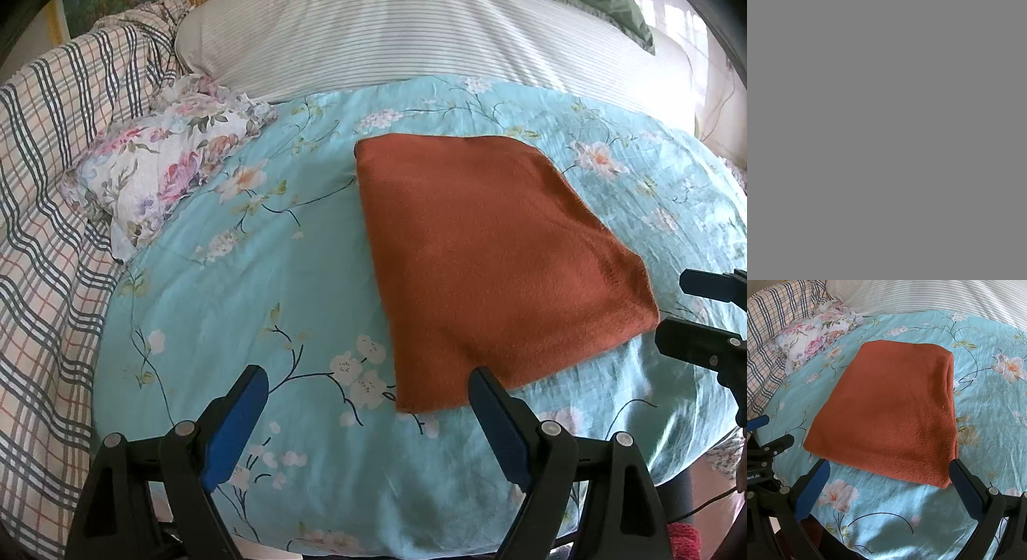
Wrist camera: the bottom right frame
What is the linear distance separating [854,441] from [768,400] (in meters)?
0.484

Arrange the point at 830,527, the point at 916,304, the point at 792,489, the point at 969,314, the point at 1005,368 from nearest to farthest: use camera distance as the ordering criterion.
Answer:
the point at 792,489
the point at 830,527
the point at 1005,368
the point at 969,314
the point at 916,304

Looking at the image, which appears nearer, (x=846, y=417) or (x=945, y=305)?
(x=846, y=417)

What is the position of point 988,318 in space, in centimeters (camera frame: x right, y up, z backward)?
(36.4, 36.6, -32.4)

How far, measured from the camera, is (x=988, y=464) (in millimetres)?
145

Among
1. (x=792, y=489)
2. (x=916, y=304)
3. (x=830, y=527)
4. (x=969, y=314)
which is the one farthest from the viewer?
(x=916, y=304)

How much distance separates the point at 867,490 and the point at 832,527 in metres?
0.090

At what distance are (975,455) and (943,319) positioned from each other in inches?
18.20

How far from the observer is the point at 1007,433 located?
0.510 feet

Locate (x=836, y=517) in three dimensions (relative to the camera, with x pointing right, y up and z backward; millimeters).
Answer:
(-74, -142, -166)

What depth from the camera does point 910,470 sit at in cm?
15.8

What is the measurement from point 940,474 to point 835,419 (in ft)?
0.562

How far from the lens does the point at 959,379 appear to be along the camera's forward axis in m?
0.260

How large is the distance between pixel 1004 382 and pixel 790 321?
0.834m

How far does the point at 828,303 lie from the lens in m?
0.550

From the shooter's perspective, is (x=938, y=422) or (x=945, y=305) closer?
(x=938, y=422)

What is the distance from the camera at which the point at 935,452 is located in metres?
0.160

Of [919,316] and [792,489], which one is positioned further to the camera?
[919,316]

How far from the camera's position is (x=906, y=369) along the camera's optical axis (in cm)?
25.4

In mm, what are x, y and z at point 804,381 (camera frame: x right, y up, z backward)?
(-276, 127, -416)

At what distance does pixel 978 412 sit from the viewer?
0.202 m

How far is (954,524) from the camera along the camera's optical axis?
4.67 inches

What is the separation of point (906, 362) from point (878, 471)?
0.205 meters
